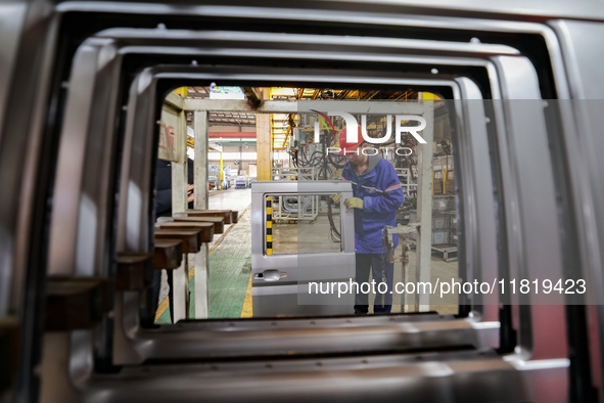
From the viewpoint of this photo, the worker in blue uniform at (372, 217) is 3.4 meters away.
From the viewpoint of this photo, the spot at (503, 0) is 1.4 meters away.
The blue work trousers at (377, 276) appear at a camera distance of 3.4 meters.
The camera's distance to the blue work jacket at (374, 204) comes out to 3.4 meters.
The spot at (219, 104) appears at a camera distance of 3.1 meters.
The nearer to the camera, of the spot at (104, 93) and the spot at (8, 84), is the spot at (8, 84).
